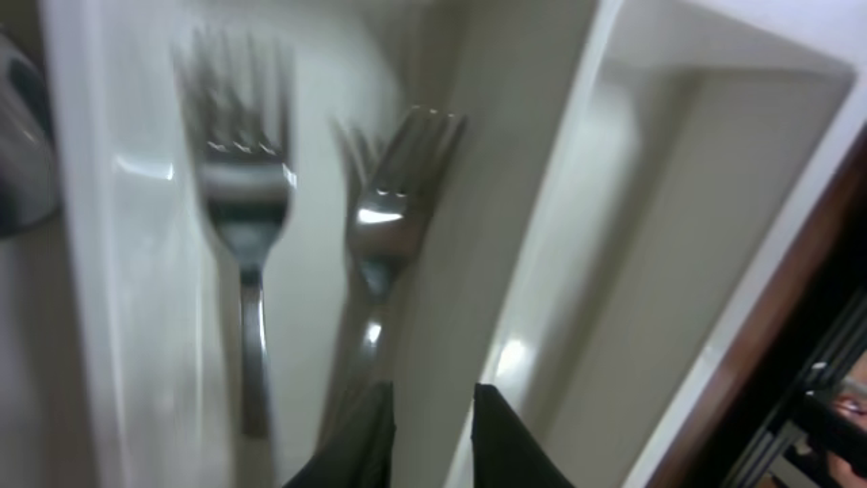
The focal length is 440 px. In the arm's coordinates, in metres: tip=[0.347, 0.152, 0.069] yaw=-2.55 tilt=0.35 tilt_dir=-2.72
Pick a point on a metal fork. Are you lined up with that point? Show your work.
Metal fork: pixel (245, 175)
Going straight down, the gripper lands at: (358, 245)
Gap right in the picture ≈ -0.033 m
Gap up in the picture ≈ 0.030 m
Picture right, in the arm's axes = (cos(yaw), sin(yaw)) = (cos(-2.55), sin(-2.55)) = (-0.830, -0.558)
Picture up, in the arm's axes = (-sin(yaw), cos(yaw)) = (0.558, -0.830)
Move = gap right * picture right + gap up * picture up = -0.033 * (-0.830, -0.558) + 0.030 * (0.558, -0.830) = (0.044, -0.006) m
Target = tip + move = (0.347, 0.152) + (0.044, -0.006) = (0.391, 0.146) m
Distance to move = sqrt(0.044^2 + (-0.006)^2) = 0.044 m
Lined up (within 0.02 m)? 0.044 >= 0.02, so no
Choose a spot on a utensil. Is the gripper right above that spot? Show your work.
Utensil: pixel (29, 163)
Going straight down, the gripper lands at: (358, 245)
Gap right in the picture ≈ -0.084 m
Gap up in the picture ≈ 0.041 m
Picture right, in the arm's axes = (cos(yaw), sin(yaw)) = (cos(-2.55), sin(-2.55)) = (-0.830, -0.558)
Picture up, in the arm's axes = (-sin(yaw), cos(yaw)) = (0.558, -0.830)
Move = gap right * picture right + gap up * picture up = -0.084 * (-0.830, -0.558) + 0.041 * (0.558, -0.830) = (0.093, 0.013) m
Target = tip + move = (0.347, 0.152) + (0.093, 0.013) = (0.440, 0.165) m
Distance to move = sqrt(0.093^2 + 0.013^2) = 0.094 m
Lined up (within 0.02 m)? 0.094 >= 0.02, so no
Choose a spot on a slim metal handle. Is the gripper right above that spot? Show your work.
Slim metal handle: pixel (254, 366)
Going straight down, the gripper lands at: (358, 245)
Gap right in the picture ≈ -0.043 m
Gap up in the picture ≈ -0.044 m
Picture right, in the arm's axes = (cos(yaw), sin(yaw)) = (cos(-2.55), sin(-2.55)) = (-0.830, -0.558)
Picture up, in the arm's axes = (-sin(yaw), cos(yaw)) = (0.558, -0.830)
Move = gap right * picture right + gap up * picture up = -0.043 * (-0.830, -0.558) + (-0.044) * (0.558, -0.830) = (0.011, 0.061) m
Target = tip + move = (0.347, 0.152) + (0.011, 0.061) = (0.358, 0.213) m
Distance to move = sqrt(0.011^2 + 0.061^2) = 0.062 m
Lined up (within 0.02 m)? 0.062 >= 0.02, so no
